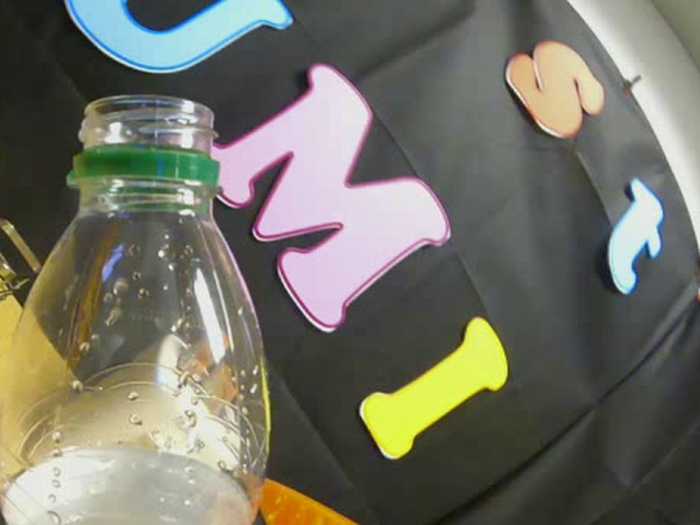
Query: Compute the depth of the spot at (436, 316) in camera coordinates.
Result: 81.0 centimetres
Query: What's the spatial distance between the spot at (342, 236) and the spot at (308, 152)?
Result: 14.4 centimetres
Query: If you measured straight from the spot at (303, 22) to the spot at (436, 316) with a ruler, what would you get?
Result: 55.6 centimetres
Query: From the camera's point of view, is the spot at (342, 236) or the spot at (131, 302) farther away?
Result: the spot at (342, 236)
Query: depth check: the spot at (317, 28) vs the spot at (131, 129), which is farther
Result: the spot at (317, 28)
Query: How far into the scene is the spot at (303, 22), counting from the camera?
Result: 72.3 centimetres
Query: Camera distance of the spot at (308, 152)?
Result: 71.8 centimetres
